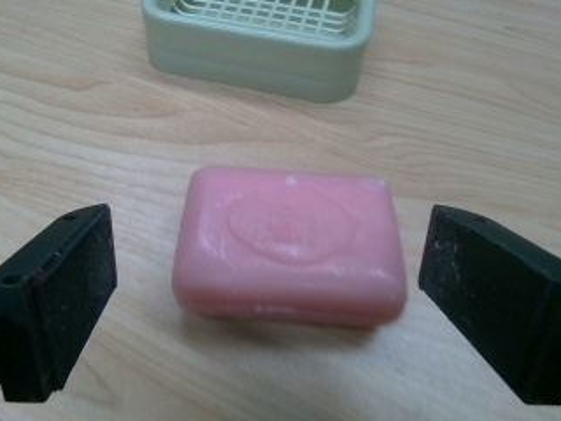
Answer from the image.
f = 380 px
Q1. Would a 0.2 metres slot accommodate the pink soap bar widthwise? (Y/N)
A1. Y

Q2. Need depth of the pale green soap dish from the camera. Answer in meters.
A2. 0.189 metres

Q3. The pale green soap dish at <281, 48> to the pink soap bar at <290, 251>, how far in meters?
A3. 0.114 metres

